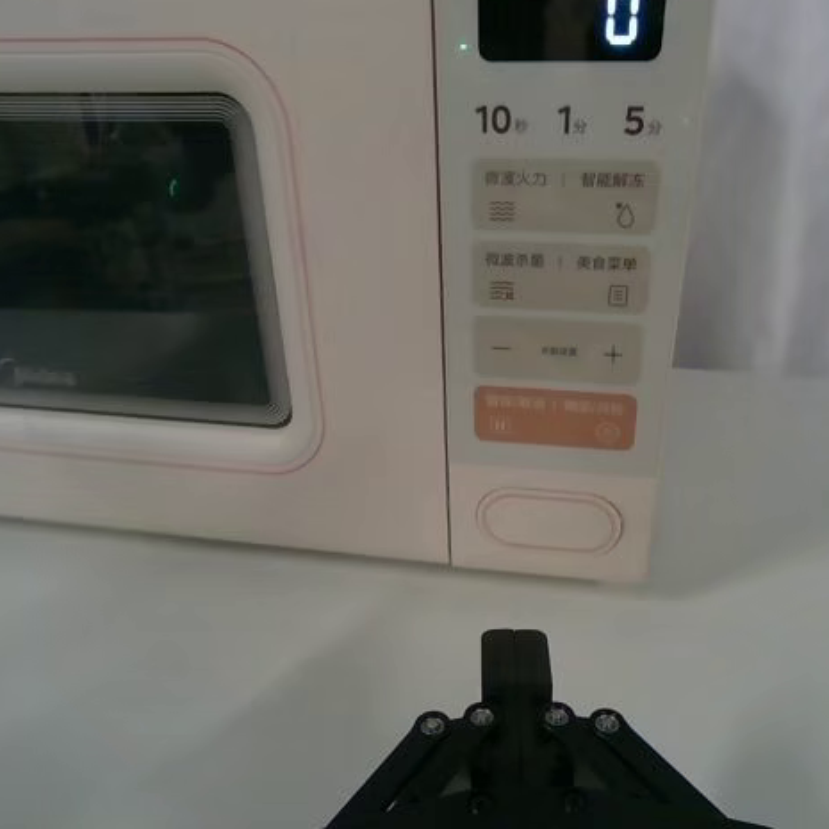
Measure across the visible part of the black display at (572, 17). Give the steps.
Actual size ~ 5.2 cm
Endpoints: (480, 17), (664, 17)
Size in the image = 664 - 480 = 184 px
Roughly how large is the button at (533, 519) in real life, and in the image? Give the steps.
Actual size ~ 5.7 cm
Endpoints: (478, 515), (623, 526)
Size in the image = sqrt((623 - 478)**2 + (526 - 515)**2) = 145 px
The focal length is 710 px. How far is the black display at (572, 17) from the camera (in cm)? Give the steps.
Depth = focal length * actual size / size in the image = 710 * 5.2 / 184 = 20.1 cm
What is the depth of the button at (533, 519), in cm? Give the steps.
Depth = focal length * actual size / size in the image = 710 * 5.7 / 145 = 27.9 cm
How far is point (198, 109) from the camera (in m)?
0.229
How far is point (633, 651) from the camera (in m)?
0.275
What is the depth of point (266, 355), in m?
0.270
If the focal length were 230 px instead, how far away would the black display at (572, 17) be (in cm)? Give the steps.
Depth = focal length * actual size / size in the image = 230 * 5.2 / 184 = 6.5 cm
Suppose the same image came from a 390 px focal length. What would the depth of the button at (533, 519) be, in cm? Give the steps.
Depth = focal length * actual size / size in the image = 390 * 5.7 / 145 = 15.3 cm
